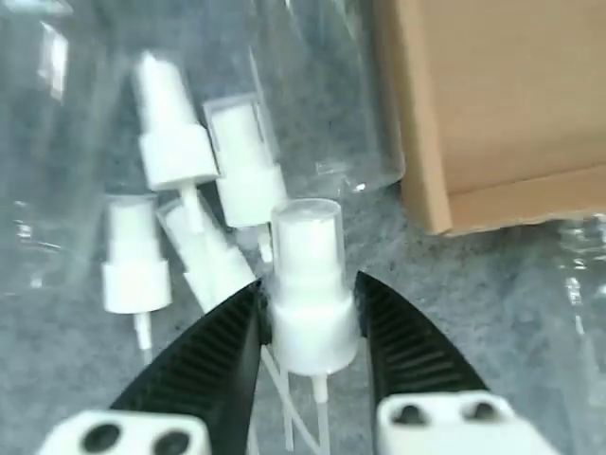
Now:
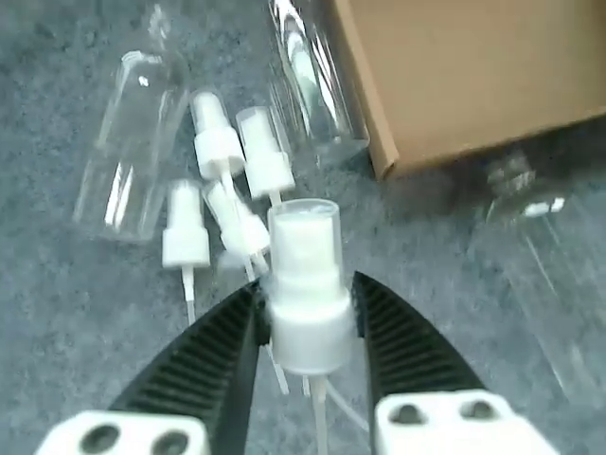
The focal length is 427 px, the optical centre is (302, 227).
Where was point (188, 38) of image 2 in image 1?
out of view
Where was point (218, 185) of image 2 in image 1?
[179, 207]
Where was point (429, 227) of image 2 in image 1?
[462, 267]
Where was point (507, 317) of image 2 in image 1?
[533, 373]
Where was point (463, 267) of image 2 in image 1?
[494, 317]
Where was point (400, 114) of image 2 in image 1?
[450, 109]
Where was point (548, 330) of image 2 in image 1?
[576, 389]
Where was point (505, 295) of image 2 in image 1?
[537, 351]
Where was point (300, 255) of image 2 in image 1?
moved
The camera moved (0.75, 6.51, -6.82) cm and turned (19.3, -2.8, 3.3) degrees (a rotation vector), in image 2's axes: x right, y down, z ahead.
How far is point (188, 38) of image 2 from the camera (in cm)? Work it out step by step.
Match in image 1: out of view, so can't triangulate
Depth ≈ 23.0 cm
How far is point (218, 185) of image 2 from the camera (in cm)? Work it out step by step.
Match in image 1: (179, 207)
Lens distortion: small
Corrected for the turn = (179, 207) rotated by (-19.3, 2.8, -3.3) degrees = (200, 361)
Shift in y = 361 - 185 = 176 px
Pixels from centre = 361 - 227 = 134 px
Depth = (focal length × move down - pixels from centre × move ahead) / shift = (427 × 6.51 - 134 × (-6.82)) / 176 = (2779.77 - (-913.88)) / 176 = 3693.65 / 176 = 21.0 cm
